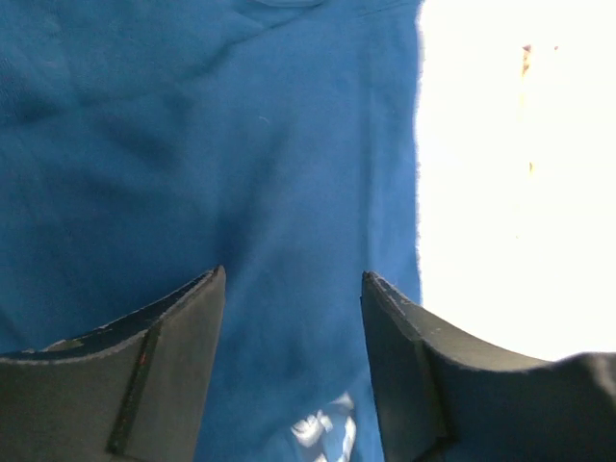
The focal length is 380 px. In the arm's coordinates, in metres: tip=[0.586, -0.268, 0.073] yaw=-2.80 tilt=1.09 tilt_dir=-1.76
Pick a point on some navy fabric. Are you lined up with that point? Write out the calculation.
Navy fabric: at (183, 137)
Spot straight below the gripper: (241, 270)
Offset right in the image ≈ -0.032 m
Offset up in the image ≈ 0.056 m
Image right, in the arm's axes = (cos(yaw), sin(yaw)) = (cos(-2.80), sin(-2.80)) = (-0.942, -0.335)
Image up, in the arm's axes = (-sin(yaw), cos(yaw)) = (0.335, -0.942)
Move = offset right × image right + offset up × image up = -0.032 × (-0.942, -0.335) + 0.056 × (0.335, -0.942) = (0.049, -0.042) m
Goal = tip + move = (0.586, -0.268) + (0.049, -0.042) = (0.635, -0.310) m
Length of the move = √(0.049² + (-0.042)²) = 0.065 m
Lined up (within 0.02 m)? 0.065 ≥ 0.02, so no
